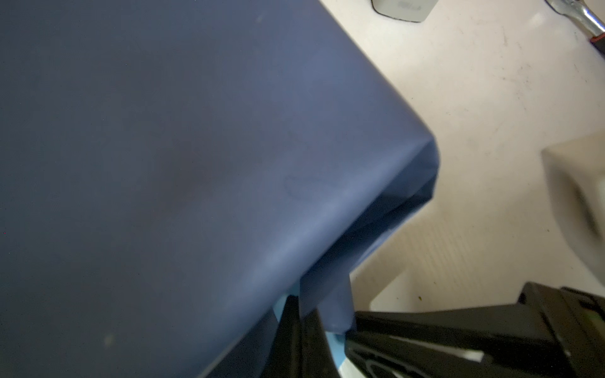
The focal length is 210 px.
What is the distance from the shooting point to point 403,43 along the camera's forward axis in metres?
0.176

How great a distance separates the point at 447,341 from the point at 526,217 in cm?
14.6

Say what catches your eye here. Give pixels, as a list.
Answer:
- paper (323, 295)

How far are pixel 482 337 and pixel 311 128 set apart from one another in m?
0.109

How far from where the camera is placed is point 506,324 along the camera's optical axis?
0.091 m

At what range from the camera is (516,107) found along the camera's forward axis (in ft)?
0.638

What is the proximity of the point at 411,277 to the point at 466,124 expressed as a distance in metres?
0.129

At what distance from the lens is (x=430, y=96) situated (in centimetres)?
17.2

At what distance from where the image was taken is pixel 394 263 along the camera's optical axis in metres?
0.139

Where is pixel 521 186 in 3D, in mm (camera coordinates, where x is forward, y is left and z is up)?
(176, -183, 1)

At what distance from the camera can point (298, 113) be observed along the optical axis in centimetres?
6.3

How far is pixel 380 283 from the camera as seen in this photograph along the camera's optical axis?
13.4 centimetres

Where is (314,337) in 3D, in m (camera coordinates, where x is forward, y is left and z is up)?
(0.068, -0.004, -0.045)

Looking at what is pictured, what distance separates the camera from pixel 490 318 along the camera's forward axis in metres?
0.095

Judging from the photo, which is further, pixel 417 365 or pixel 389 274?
pixel 389 274

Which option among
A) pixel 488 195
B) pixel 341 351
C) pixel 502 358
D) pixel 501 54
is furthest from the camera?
pixel 501 54

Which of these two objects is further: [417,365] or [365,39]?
[365,39]
